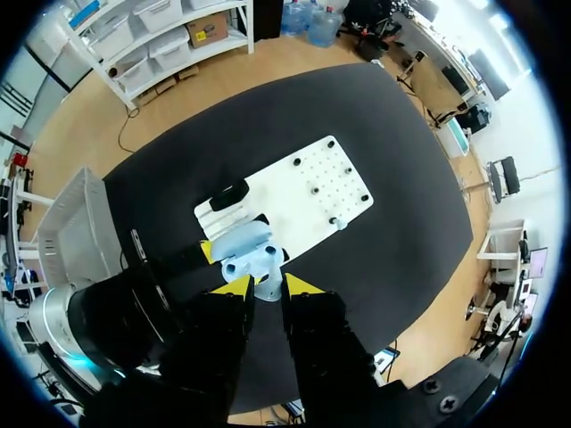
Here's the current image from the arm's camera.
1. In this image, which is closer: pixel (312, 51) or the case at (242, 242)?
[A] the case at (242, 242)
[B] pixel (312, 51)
[A]
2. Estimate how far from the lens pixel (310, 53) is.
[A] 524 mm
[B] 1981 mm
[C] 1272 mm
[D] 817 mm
[C]
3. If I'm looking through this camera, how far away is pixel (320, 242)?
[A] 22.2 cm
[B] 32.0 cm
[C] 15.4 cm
[B]
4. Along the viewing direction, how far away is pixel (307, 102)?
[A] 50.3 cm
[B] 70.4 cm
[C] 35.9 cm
[C]
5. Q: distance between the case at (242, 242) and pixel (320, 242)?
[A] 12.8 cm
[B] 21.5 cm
[B]
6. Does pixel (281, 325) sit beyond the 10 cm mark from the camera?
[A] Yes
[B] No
[A]
